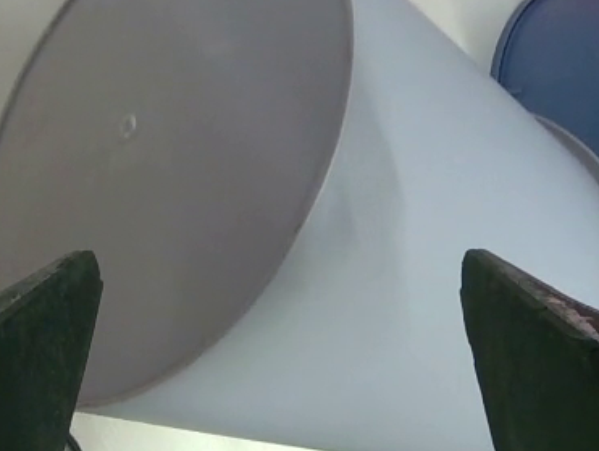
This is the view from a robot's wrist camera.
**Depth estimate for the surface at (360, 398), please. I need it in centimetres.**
approximately 21.4 centimetres

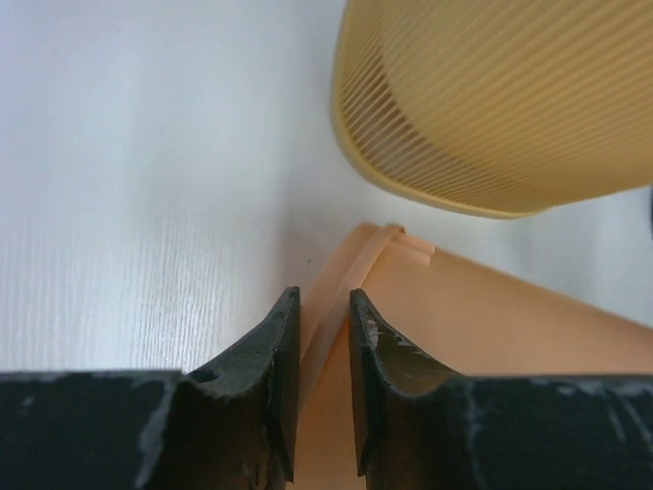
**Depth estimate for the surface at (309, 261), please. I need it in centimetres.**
approximately 33.5 centimetres

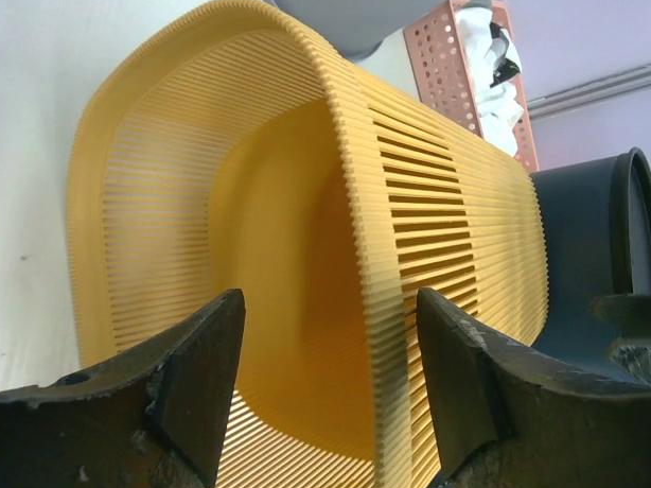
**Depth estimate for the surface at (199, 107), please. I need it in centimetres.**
approximately 22.5 centimetres

